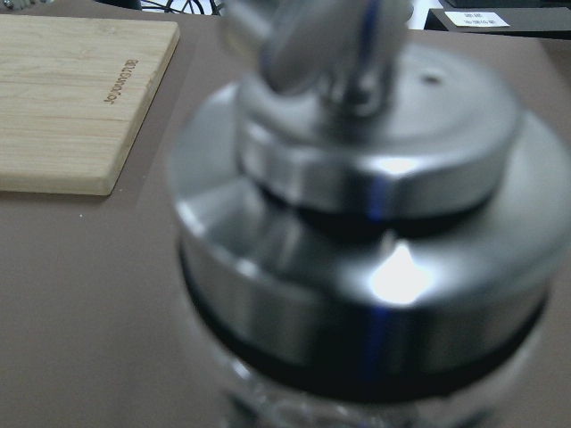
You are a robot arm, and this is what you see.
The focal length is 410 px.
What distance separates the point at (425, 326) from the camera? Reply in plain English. Maybe 174 millimetres.
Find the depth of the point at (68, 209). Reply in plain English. Estimated at 271 millimetres.
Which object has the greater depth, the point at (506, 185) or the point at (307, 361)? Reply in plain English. The farther one is the point at (506, 185).
